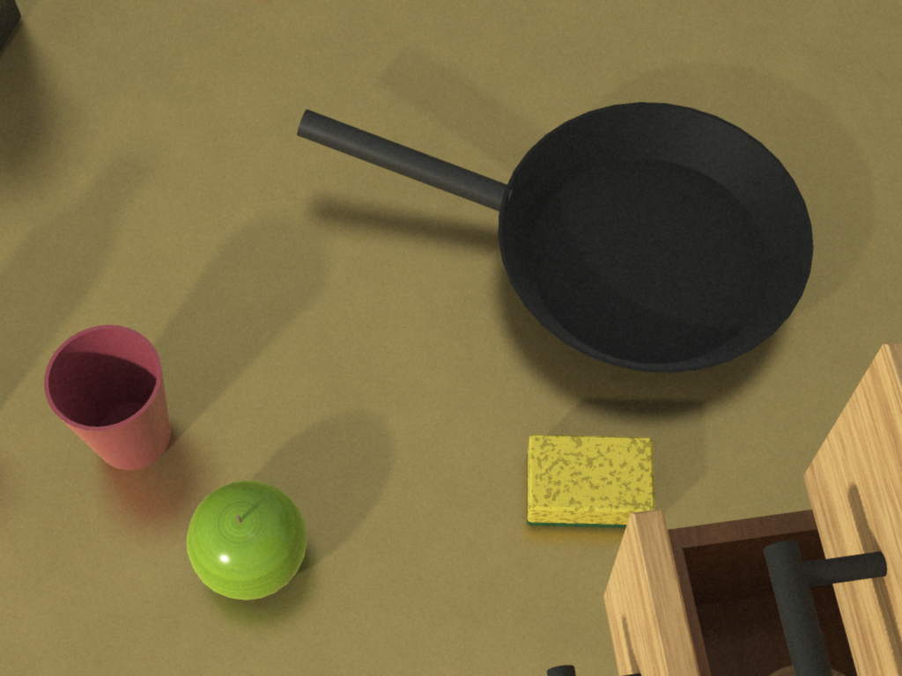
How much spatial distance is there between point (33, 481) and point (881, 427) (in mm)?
760

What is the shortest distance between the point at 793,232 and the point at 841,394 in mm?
131

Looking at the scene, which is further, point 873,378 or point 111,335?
point 111,335

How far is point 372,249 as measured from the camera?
1.137m

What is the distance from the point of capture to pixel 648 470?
101.4 cm

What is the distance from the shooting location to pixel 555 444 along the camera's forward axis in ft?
3.357

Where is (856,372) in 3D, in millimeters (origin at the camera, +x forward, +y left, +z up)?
(1088, -308, -26)

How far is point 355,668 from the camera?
0.987 metres

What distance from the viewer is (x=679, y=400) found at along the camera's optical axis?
1.078m

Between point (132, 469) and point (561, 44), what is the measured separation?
510 millimetres

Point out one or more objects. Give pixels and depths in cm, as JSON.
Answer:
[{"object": "cup", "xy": [111, 393], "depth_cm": 105.6}, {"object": "pan", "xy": [634, 231], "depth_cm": 113.9}]

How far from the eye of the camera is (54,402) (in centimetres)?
97.0

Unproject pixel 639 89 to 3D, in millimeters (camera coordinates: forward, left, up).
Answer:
(1206, -159, 210)

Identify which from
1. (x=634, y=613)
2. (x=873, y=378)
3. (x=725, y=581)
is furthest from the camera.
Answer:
(x=725, y=581)

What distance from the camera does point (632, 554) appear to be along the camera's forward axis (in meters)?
0.534

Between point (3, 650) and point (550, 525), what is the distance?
0.393m

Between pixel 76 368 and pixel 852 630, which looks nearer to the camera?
pixel 852 630

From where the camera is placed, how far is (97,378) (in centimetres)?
103.3
